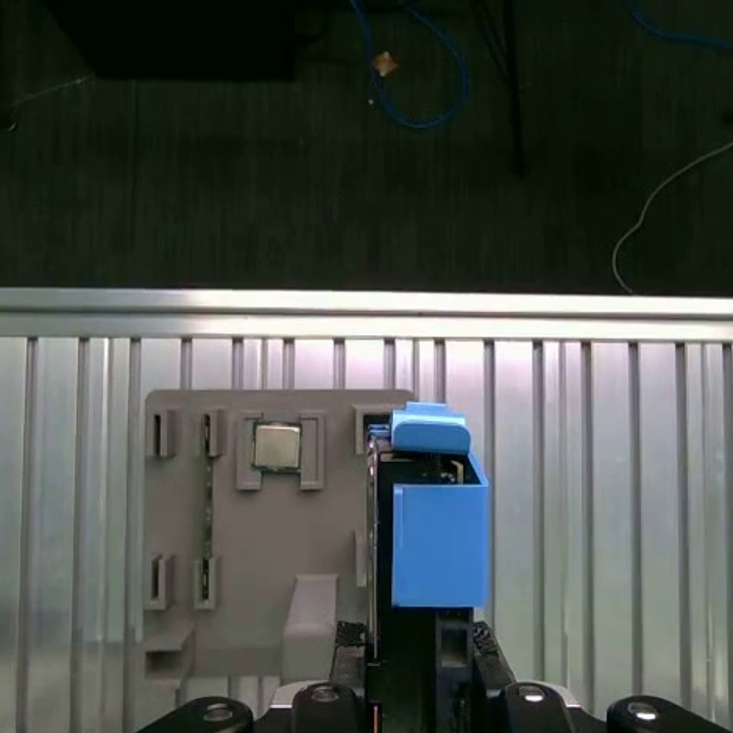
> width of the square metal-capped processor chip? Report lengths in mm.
Maybe 35 millimeters.
